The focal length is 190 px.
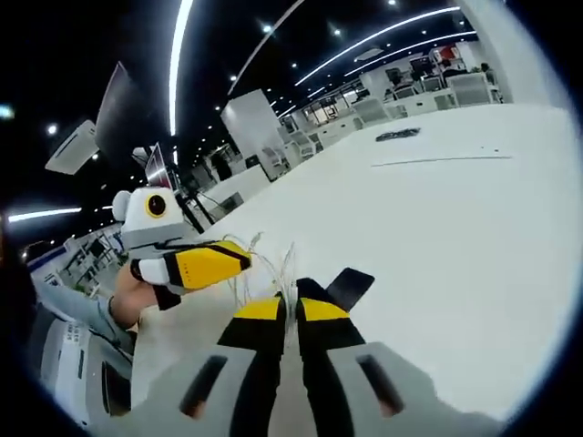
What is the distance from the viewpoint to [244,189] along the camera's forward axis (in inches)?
82.28

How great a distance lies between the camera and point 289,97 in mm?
4878

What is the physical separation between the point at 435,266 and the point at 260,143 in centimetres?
466.8

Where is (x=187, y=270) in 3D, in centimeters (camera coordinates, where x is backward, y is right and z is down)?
(-11.4, -7.1, 3.7)

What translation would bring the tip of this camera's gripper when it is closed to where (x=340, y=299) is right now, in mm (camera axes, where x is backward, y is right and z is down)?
(-13, 28, 11)

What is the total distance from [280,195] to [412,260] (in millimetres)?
419

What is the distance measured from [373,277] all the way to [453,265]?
2.71 inches

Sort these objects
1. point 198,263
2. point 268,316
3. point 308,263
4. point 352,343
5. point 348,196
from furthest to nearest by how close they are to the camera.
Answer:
point 348,196, point 308,263, point 198,263, point 268,316, point 352,343

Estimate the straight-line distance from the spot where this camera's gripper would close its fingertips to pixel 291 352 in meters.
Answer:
0.049

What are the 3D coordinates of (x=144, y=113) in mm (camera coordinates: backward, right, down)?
(-2399, -2707, -1912)

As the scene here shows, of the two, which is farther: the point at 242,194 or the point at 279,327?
the point at 242,194

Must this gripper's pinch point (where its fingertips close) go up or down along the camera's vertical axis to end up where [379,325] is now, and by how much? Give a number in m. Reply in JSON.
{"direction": "down", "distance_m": 0.019}

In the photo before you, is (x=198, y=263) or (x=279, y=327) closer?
(x=279, y=327)

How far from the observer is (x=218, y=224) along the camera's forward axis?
59.5 cm

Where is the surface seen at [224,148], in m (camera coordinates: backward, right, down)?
(-5.026, -1.882, -1.929)

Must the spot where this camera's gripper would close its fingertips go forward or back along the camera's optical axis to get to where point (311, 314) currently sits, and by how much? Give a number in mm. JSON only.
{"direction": "back", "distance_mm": 39}

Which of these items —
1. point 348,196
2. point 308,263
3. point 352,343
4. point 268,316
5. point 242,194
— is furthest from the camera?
point 242,194

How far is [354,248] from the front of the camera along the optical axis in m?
0.191

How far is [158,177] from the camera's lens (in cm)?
74.5

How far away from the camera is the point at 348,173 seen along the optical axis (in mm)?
405

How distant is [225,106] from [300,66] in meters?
2.278

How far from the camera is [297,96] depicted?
4.867m

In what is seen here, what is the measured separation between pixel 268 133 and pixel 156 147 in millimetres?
4136

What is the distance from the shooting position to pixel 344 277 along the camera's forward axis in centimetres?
15.9

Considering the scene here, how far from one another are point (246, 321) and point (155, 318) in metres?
0.316

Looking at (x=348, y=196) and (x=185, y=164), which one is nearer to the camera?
(x=348, y=196)

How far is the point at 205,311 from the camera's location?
0.213 metres
